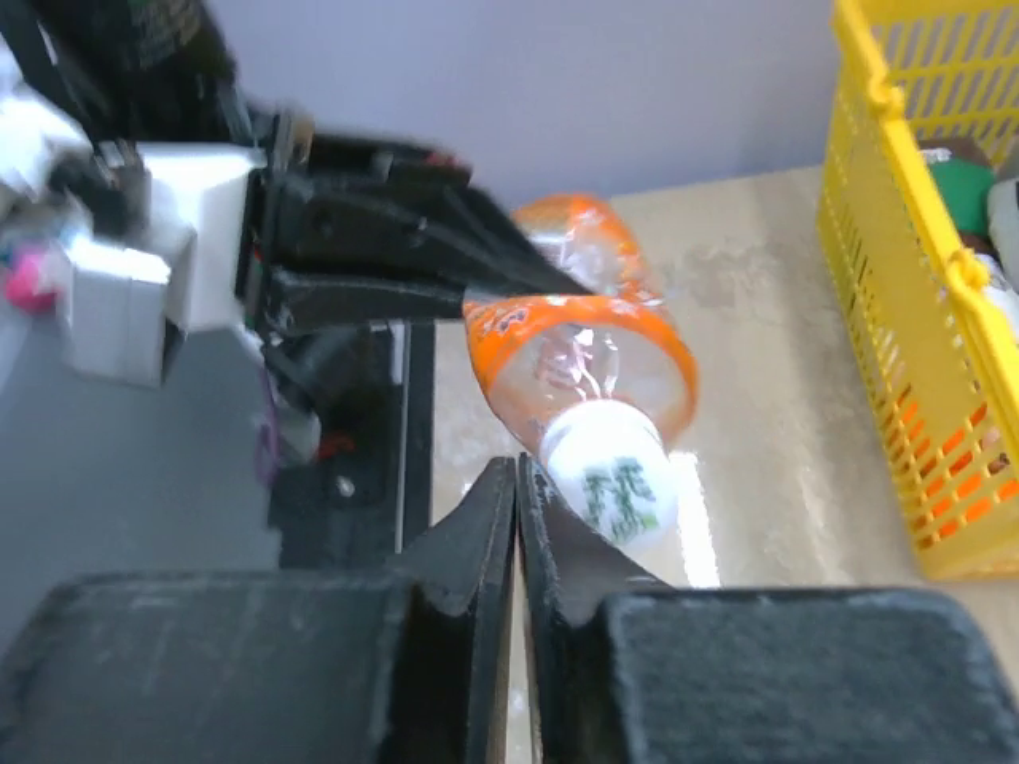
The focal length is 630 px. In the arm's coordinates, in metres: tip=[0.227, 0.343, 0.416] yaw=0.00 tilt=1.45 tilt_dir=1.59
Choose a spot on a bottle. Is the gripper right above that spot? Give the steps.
Bottle: at (589, 378)
Where the gripper would land: (606, 691)
Gap right in the image ≈ 0.018 m (as if seen from straight overhead; perspective puts the point's pixel left of the landing spot)
Gap up in the image ≈ 0.034 m
Image right, in the arm's axes = (cos(yaw), sin(yaw)) = (cos(0.00), sin(0.00)) = (1.000, 0.000)
Image up, in the arm's axes = (-sin(yaw), cos(yaw)) = (0.000, 1.000)
Move = gap right * image right + gap up * image up = 0.018 * (1.000, 0.000) + 0.034 * (0.000, 1.000) = (0.018, 0.034) m
Goal = tip + move = (0.227, 0.343) + (0.018, 0.034) = (0.245, 0.377) m
Distance to move = sqrt(0.018^2 + 0.034^2) = 0.038 m
Lined up (within 0.02 m)? 0.038 >= 0.02, so no
